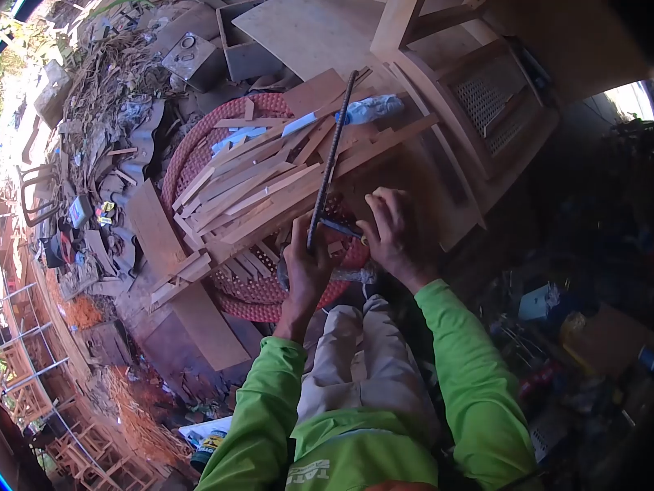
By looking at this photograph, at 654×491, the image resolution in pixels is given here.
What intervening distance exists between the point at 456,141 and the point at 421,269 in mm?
344

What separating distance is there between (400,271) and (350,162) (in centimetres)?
20.9

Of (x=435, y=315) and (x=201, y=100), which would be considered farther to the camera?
(x=201, y=100)

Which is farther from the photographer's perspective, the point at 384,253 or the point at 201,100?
the point at 201,100

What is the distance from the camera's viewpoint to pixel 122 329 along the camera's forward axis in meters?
1.408

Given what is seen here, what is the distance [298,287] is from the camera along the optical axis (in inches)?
15.77

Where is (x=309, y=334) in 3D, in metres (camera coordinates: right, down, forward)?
(-0.087, 0.463, 1.245)

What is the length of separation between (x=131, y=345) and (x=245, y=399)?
1912 mm

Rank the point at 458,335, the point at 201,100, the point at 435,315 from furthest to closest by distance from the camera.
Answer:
the point at 201,100 → the point at 435,315 → the point at 458,335

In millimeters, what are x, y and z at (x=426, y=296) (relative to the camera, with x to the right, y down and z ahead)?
(162, 81, 379)

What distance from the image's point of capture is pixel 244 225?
0.473 meters

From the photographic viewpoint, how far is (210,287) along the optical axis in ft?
2.073

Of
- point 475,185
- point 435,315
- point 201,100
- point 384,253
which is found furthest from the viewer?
point 201,100

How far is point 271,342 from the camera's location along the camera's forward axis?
382 millimetres

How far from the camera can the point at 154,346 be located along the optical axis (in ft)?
4.261

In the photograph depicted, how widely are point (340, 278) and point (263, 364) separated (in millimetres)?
273

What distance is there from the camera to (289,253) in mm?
394

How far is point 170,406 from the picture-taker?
4.618 ft

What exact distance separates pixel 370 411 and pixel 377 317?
53.7 cm

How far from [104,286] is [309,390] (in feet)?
6.163

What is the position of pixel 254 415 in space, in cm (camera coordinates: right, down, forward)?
(-10.0, 24.9, 29.4)

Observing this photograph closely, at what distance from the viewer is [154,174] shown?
42.87 inches

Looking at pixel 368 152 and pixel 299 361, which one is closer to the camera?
pixel 299 361
